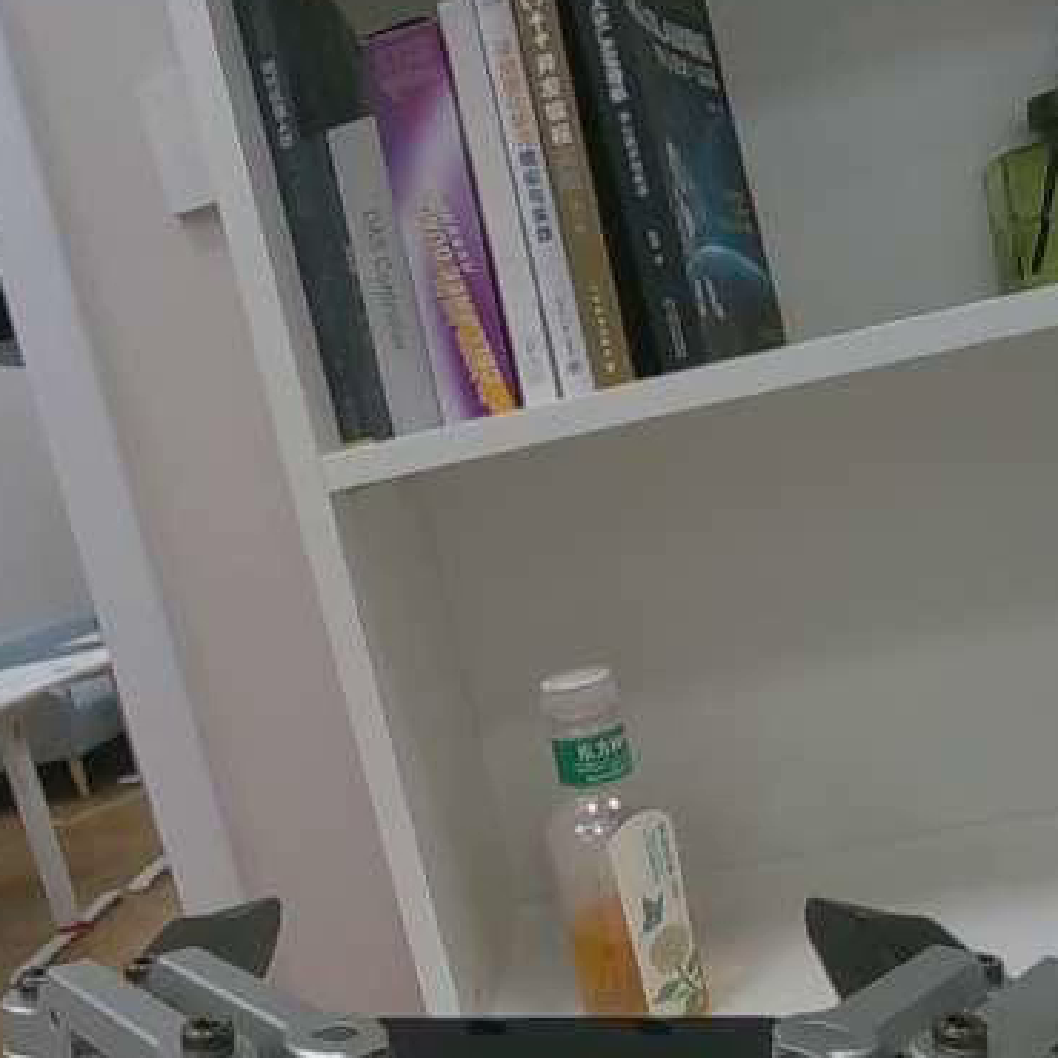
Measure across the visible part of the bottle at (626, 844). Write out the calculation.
Physical size ≈ 6.2 cm
Edges: (553, 860), (671, 835)
Size in the image = sqrt((671 - 553)^2 + (860 - 835)^2) = 121 px
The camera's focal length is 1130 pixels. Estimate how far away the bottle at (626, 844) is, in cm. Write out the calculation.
Depth = focal length * physical size / size in the image = 1130 * 6.2 / 121 = 57.9 cm
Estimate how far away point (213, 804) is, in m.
0.841
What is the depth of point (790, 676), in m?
0.772
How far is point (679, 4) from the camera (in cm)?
64.2
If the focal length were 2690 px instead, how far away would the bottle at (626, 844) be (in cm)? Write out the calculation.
Depth = focal length * physical size / size in the image = 2690 * 6.2 / 121 = 137.8 cm
